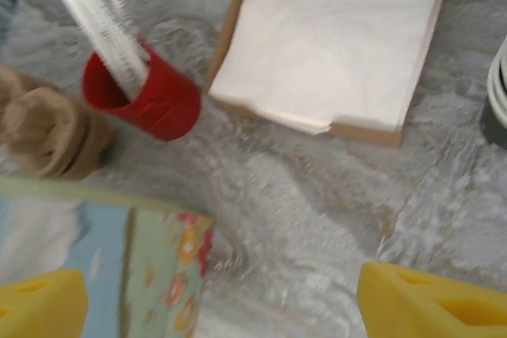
To drag the takeout coffee cup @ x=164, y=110 toward the middle of the image, which side of it do you hold, left or right?
A: left
B: right
B: right
If the camera rolled a full turn around its lens axis, which side of the image would the white napkin @ x=336, y=22 be on, right or left?
A: right
B: left
A: right
Moving sideways, through which edge could the takeout coffee cup leave the frame after the shorter trip: left or right?
A: right
B: left
B: left
